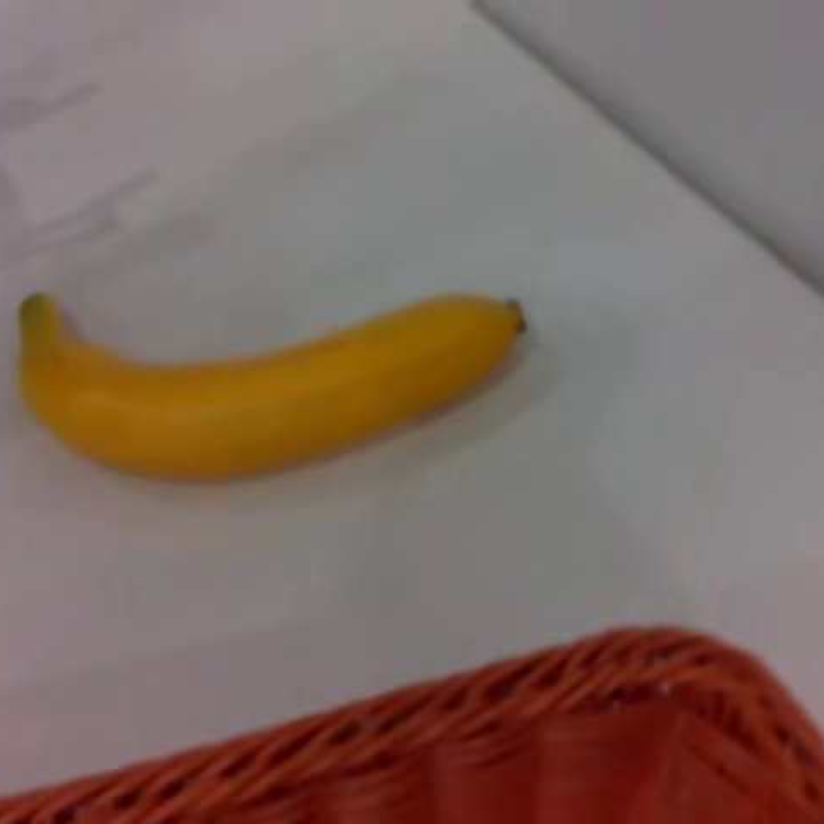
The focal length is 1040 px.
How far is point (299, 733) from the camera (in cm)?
23.6
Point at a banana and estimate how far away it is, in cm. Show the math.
Location: (260, 402)
Endpoints: (19, 386), (474, 388)
Apparent size = sqrt((474 - 19)**2 + (388 - 386)**2) = 455 px
True size ~ 16.1 cm
Depth = focal length * true size / apparent size = 1040 * 16.1 / 455 = 36.8 cm
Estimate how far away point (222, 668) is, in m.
0.33
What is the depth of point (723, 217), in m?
0.44
